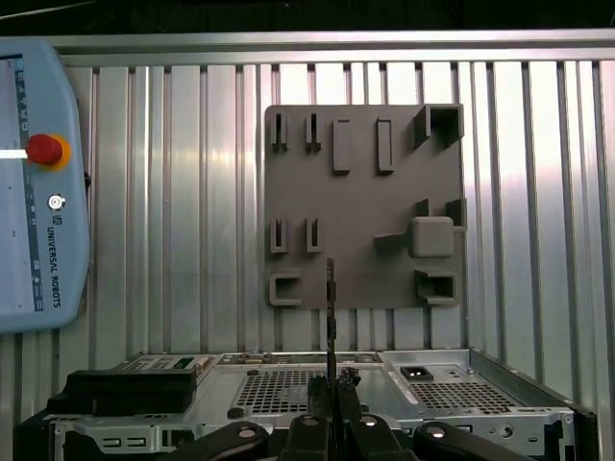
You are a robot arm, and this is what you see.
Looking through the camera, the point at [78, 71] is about 16.3 inches away.
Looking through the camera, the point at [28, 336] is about 15.7 inches away.
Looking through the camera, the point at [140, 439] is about 9.0 inches away.
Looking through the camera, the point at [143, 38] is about 16.5 inches away.
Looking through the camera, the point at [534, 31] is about 16.5 inches away.
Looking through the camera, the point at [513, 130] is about 16.3 inches away.
